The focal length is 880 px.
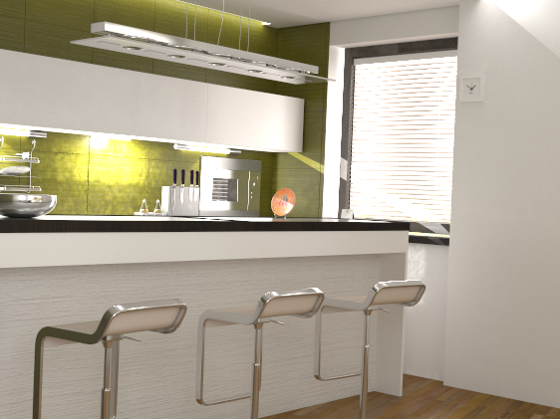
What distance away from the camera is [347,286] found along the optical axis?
220 inches

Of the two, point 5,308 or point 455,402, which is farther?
point 455,402

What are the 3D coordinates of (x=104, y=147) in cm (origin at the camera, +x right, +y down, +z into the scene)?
(-122, -43, 614)

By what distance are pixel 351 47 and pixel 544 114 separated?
1924 mm

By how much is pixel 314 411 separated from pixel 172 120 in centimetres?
224

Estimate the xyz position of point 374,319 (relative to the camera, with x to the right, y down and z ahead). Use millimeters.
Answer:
(623, 731, 5827)

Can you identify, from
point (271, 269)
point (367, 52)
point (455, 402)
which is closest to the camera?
point (271, 269)

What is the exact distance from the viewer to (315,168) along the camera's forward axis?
7.08 m

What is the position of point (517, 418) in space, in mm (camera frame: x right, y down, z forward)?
(1419, 1249, 5248)

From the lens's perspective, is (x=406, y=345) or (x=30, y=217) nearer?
(x=30, y=217)

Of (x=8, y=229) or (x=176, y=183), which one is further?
(x=176, y=183)

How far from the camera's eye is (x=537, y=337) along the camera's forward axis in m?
5.65

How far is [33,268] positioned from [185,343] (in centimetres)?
101

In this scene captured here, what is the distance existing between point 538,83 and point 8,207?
347cm

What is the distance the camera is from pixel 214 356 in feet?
15.6

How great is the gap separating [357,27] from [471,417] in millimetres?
3140

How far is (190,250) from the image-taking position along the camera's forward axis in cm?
434

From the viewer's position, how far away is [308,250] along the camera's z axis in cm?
499

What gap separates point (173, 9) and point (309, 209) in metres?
1.89

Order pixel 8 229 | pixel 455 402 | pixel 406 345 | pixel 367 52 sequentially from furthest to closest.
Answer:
pixel 367 52 > pixel 406 345 > pixel 455 402 > pixel 8 229

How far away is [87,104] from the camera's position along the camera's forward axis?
18.5 ft

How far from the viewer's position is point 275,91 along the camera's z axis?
7.39 m

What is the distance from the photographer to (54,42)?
5.81 meters
